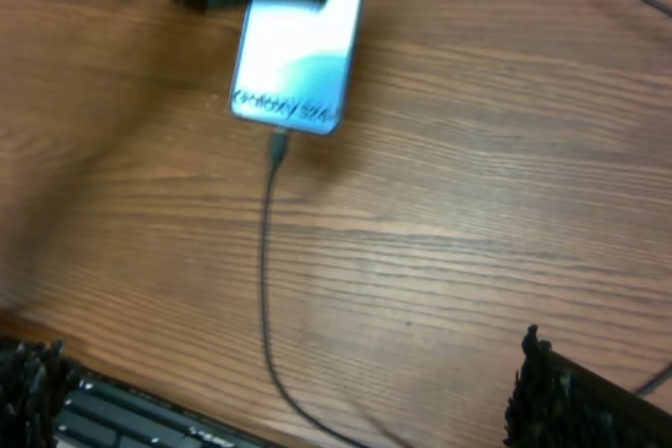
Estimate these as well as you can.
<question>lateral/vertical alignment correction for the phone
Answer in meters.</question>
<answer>0.003 m to the right, 0.041 m up</answer>
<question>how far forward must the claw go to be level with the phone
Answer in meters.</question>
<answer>0.251 m</answer>
